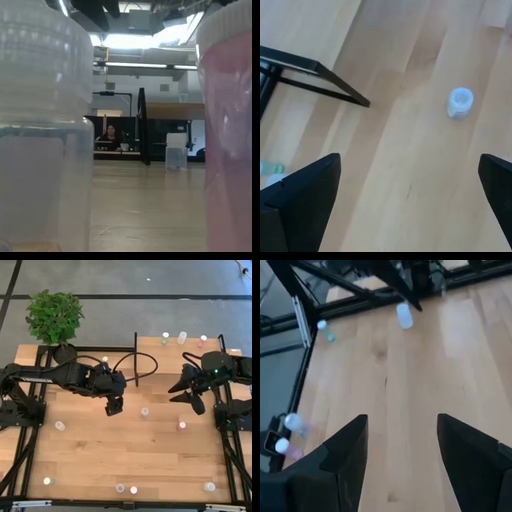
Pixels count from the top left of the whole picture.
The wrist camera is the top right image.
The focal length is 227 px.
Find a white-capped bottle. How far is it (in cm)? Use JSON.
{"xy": [460, 101], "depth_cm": 32.6}
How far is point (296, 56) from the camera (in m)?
0.236
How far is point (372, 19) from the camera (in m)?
0.440
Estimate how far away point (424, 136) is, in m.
0.372
